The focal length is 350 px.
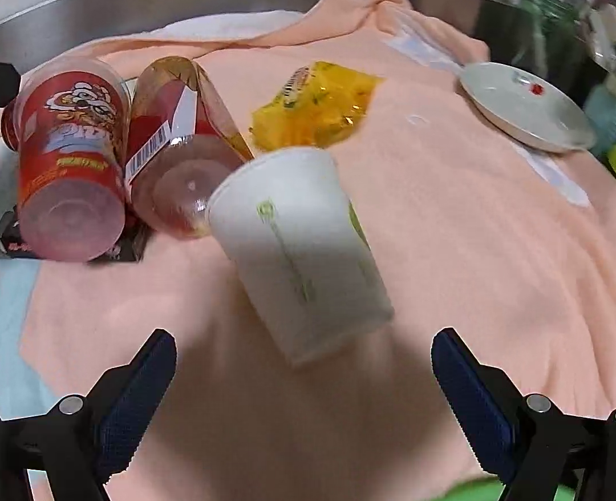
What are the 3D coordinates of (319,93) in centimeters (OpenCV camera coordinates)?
(0.9, -11.5, 24.0)

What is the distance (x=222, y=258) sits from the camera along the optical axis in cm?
20.0

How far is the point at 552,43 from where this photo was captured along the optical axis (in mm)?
351

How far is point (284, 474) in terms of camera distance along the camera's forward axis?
0.440ft

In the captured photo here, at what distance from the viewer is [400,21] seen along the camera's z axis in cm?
43.5

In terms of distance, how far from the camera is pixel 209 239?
208 millimetres

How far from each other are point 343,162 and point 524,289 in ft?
0.53

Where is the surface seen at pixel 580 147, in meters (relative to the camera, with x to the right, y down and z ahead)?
(0.302, -0.110, 0.289)

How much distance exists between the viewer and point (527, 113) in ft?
1.12

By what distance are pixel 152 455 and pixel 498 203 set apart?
0.28 metres

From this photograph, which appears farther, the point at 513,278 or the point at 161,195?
the point at 513,278

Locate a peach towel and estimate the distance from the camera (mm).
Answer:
(445, 249), 216 mm

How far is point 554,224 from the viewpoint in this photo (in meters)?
0.23

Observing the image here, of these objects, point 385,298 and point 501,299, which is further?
point 501,299

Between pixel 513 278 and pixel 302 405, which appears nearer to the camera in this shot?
pixel 302 405

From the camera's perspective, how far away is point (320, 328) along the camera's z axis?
13.0 cm

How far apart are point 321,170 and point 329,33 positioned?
37.0cm

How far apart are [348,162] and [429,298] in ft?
0.40
